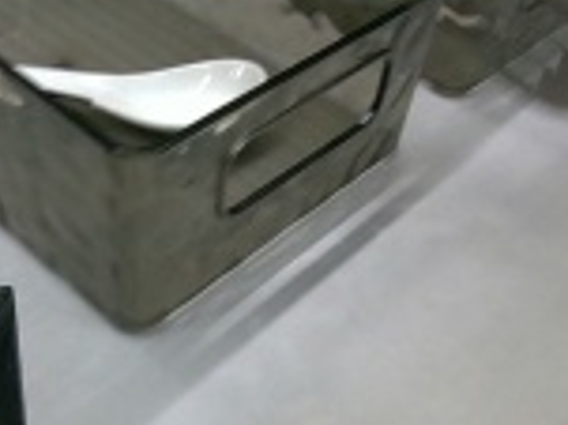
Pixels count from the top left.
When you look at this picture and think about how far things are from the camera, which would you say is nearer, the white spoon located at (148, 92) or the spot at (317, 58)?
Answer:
The spot at (317, 58) is closest.
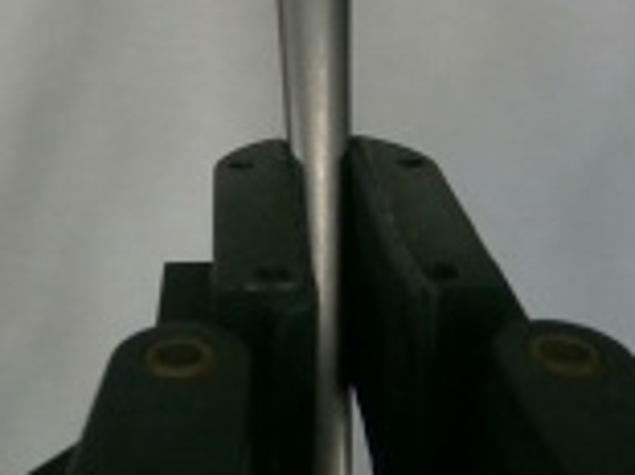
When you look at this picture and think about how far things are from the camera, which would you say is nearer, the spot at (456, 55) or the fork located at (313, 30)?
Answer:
The fork located at (313, 30) is closest.
